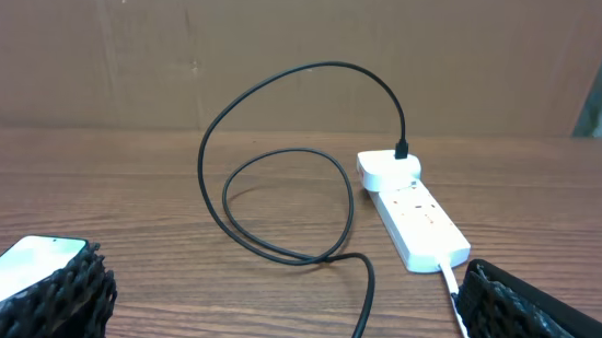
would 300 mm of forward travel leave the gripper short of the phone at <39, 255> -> no
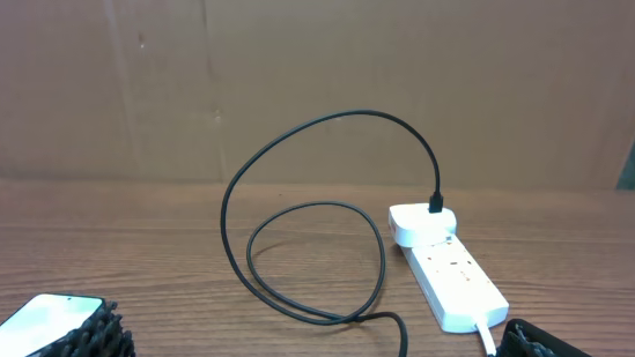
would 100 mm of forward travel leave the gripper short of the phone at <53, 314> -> yes
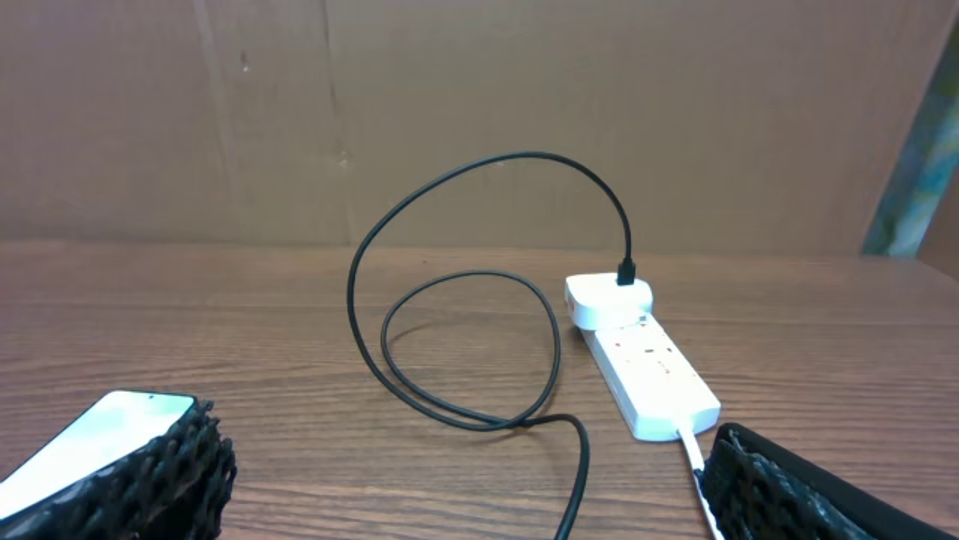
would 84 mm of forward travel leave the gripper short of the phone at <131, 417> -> yes
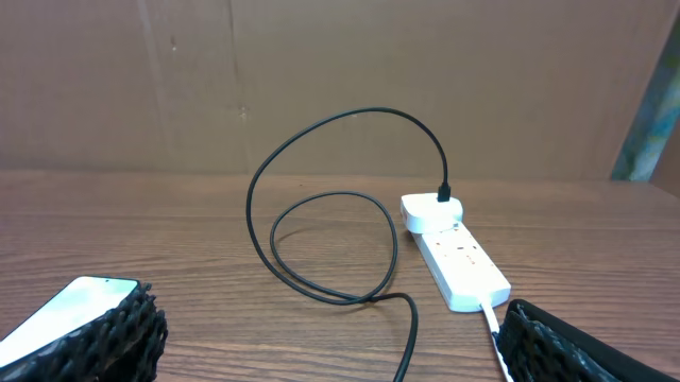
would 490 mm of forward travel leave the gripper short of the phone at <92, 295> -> no
